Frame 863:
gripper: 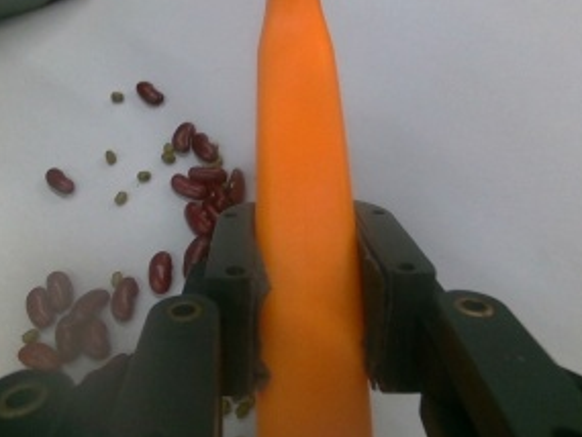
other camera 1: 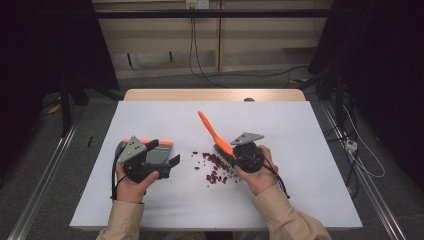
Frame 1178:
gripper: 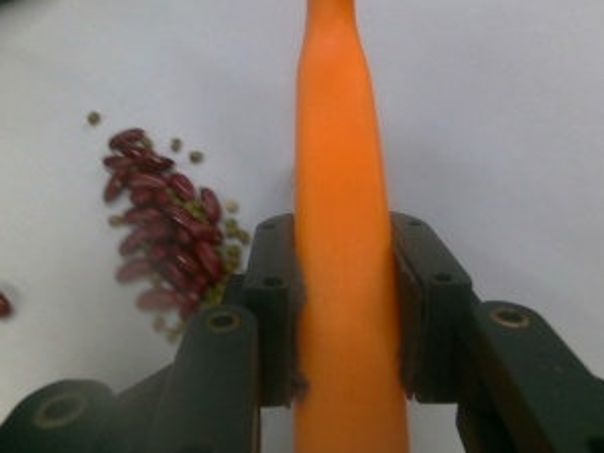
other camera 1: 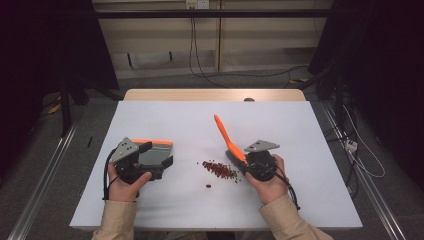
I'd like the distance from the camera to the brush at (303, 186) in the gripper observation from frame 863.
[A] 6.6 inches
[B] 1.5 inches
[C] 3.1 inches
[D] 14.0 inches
C
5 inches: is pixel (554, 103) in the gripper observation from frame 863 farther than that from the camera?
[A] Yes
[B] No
A
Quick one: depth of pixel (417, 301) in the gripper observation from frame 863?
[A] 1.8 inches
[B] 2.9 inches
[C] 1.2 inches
B
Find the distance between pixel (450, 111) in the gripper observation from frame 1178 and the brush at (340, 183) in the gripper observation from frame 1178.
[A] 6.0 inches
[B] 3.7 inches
A
